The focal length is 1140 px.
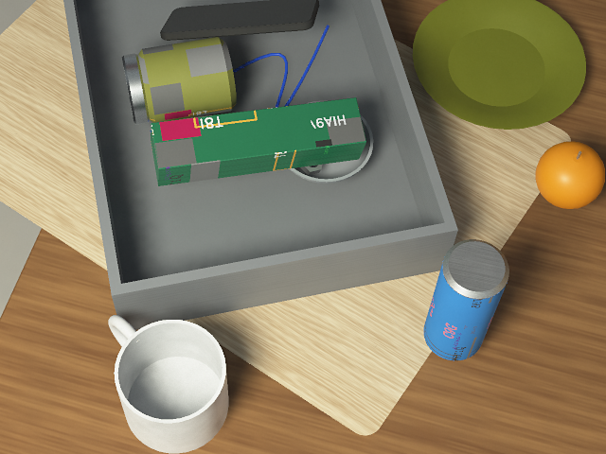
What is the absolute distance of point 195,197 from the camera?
1074 millimetres

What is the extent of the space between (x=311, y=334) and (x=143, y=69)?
11.46 inches

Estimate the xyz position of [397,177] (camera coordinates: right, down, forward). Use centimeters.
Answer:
(9.0, -4.8, 109.1)

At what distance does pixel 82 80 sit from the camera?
1.05 meters

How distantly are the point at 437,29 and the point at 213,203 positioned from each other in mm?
303

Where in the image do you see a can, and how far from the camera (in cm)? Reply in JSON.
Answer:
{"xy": [465, 299], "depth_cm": 89.4}

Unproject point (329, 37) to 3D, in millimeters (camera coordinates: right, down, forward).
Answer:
(27, -196, 1172)

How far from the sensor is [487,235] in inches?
41.97

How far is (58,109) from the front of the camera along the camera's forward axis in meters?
1.12

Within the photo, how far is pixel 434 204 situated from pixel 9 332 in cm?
39.2

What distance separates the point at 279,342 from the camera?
100.7cm

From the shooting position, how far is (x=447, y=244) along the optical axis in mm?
1002

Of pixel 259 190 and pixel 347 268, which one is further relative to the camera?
pixel 259 190

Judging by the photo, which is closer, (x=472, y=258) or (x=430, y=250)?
(x=472, y=258)

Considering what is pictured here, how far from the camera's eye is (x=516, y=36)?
1178mm

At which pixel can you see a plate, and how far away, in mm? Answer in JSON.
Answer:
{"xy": [499, 61], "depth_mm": 1162}

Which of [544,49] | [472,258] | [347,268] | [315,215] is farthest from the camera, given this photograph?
[544,49]

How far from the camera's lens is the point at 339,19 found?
3.886 feet

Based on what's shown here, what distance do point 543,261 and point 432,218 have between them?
117 millimetres
